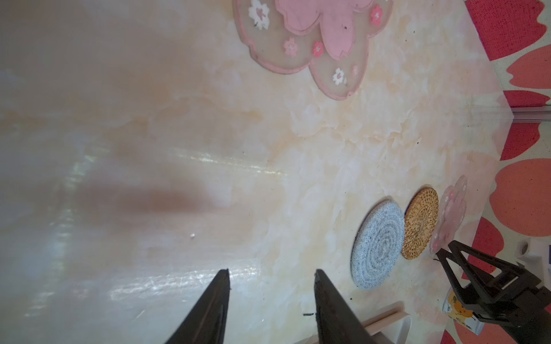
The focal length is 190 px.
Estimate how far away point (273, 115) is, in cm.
13.2
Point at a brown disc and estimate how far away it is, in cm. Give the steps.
Position in the image: (422, 214)
Edges: (416, 257), (424, 188)
Span in the image = sqrt((424 - 416)^2 + (257 - 188)^2) = 69 px
Actual span: about 11.0 cm
Depth = focal length * actual span / span in the image = 190 * 11.0 / 69 = 30.3 cm
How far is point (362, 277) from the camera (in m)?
0.229
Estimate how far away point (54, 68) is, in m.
0.077
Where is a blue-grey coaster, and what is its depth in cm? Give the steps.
Position in the image: (379, 239)
Edges: (360, 287), (395, 202)
Span in the image = sqrt((395 - 360)^2 + (287 - 202)^2) = 92 px
Actual span: about 10.5 cm
Depth = focal length * actual span / span in the image = 190 * 10.5 / 92 = 21.7 cm
